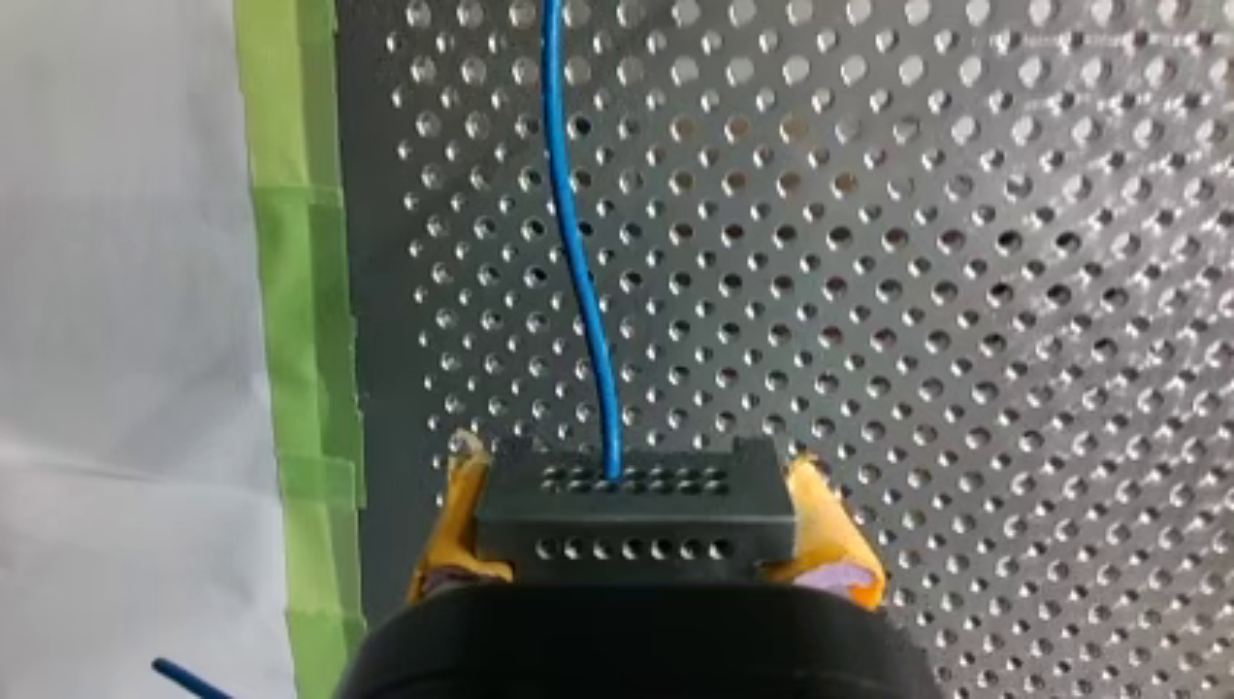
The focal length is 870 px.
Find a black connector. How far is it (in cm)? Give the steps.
Location: (635, 540)
Edges: (475, 516), (789, 508)
Apparent span = sqrt((789 - 475)^2 + (516 - 508)^2) = 314 px
Real span: about 4.0 cm
Distance from the camera = focal length * real span / apparent span = 870 * 4.0 / 314 = 11.1 cm
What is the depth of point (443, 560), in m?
0.111
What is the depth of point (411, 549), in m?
0.424
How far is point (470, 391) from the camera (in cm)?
38.5
